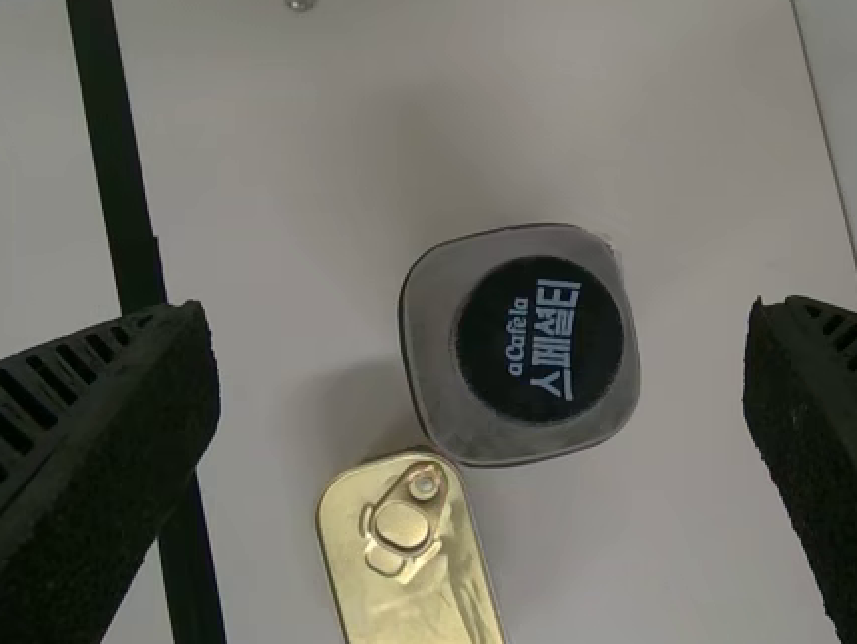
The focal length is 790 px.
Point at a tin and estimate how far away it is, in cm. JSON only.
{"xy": [413, 603], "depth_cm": 27.8}
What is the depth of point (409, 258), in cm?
33.7
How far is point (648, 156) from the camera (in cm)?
35.3
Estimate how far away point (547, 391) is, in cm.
17.5
